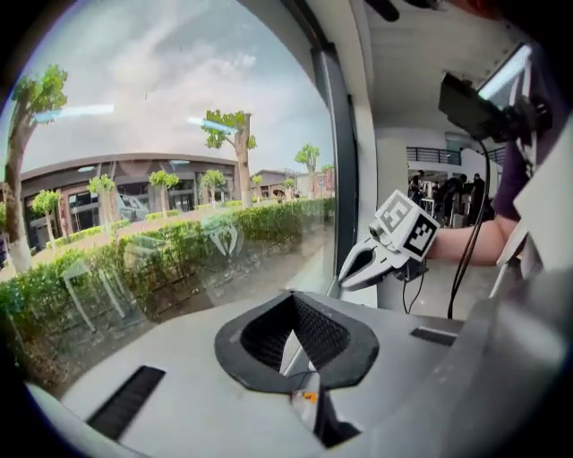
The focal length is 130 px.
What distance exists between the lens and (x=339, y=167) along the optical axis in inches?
32.39

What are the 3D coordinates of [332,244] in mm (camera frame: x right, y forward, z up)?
(317, 936, -121)

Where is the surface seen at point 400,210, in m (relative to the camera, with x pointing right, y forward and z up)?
(0.171, 0.170, 0.026)

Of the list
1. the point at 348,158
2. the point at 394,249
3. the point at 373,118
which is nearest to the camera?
the point at 394,249

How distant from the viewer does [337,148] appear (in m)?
0.80

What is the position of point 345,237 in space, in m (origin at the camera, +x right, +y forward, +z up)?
(0.409, 0.929, -0.070)

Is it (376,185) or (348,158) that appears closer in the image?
(348,158)

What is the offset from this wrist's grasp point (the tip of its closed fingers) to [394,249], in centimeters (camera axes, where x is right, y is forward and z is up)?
(14.9, 5.9, 2.2)

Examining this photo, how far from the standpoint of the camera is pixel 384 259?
0.19 meters

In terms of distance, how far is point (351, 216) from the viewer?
87.5 cm

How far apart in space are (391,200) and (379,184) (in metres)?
1.63

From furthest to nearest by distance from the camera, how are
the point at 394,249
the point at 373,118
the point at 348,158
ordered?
1. the point at 373,118
2. the point at 348,158
3. the point at 394,249

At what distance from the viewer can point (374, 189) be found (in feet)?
4.77

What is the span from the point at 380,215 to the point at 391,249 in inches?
2.49

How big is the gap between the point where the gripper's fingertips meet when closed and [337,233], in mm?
908

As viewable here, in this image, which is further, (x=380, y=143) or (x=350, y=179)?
(x=380, y=143)

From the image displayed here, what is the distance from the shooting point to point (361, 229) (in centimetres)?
166.0

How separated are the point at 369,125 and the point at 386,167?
0.56 m

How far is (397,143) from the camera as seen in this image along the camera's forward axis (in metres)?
1.18

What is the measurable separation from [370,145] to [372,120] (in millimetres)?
336

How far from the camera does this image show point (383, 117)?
1185 mm

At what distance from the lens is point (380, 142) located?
1286 mm

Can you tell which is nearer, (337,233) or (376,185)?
(337,233)

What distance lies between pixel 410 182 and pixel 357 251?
1.74 metres

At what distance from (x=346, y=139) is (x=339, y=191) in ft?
1.17
